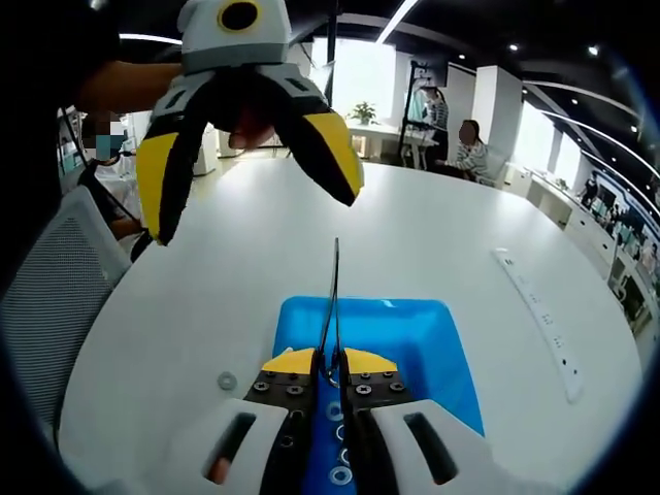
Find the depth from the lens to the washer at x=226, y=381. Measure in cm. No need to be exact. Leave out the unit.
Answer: 14
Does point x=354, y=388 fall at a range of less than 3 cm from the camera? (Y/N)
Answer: N
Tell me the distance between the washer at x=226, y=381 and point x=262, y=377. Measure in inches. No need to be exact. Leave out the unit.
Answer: 4
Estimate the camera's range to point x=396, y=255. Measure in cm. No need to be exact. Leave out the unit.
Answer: 28
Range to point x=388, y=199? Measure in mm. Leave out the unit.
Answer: 429
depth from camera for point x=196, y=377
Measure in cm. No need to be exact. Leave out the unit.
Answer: 13
